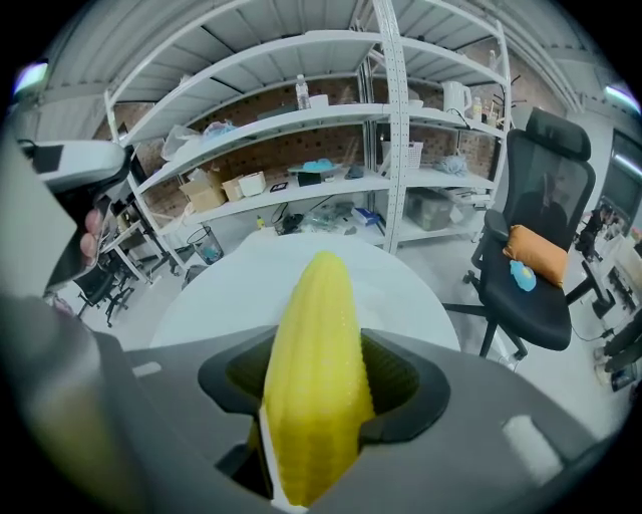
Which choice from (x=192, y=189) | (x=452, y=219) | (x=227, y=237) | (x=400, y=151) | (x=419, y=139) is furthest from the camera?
(x=227, y=237)

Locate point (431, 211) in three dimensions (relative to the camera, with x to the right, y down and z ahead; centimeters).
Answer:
(77.4, -31.1, 91.6)

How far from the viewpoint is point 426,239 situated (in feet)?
3.873

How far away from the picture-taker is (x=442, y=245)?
1.097 metres

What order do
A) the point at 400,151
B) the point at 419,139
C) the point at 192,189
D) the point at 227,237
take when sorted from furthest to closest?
1. the point at 227,237
2. the point at 419,139
3. the point at 192,189
4. the point at 400,151

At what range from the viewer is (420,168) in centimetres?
98.3

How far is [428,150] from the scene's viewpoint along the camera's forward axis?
43.36 inches

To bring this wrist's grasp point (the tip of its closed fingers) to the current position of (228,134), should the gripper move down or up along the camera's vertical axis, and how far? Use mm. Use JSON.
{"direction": "up", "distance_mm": 691}

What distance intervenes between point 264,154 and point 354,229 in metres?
1.054

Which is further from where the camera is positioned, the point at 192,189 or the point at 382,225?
the point at 382,225

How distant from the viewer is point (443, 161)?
815mm

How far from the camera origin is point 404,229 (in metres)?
1.066

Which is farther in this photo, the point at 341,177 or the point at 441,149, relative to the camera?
the point at 441,149

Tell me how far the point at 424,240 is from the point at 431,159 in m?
0.840

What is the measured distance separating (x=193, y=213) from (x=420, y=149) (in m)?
1.819

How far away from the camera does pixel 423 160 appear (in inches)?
46.01

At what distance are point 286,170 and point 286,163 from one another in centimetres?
6.5

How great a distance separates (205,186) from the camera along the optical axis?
791mm

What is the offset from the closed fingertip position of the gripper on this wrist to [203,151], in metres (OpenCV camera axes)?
(-0.674, -0.643, 0.512)

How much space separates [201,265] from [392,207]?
162.5 centimetres

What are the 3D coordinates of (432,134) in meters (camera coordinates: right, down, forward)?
(1.028, -1.134, 0.994)

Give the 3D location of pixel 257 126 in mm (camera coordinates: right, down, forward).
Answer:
(-331, -645, 588)

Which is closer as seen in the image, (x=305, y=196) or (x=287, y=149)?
(x=305, y=196)

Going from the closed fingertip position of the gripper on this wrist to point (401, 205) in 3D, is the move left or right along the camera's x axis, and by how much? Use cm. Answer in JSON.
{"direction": "right", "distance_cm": 50.5}

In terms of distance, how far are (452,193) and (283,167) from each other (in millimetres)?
1445

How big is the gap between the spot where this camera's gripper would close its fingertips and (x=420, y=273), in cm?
108.3

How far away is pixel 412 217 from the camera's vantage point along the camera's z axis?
3.659 feet
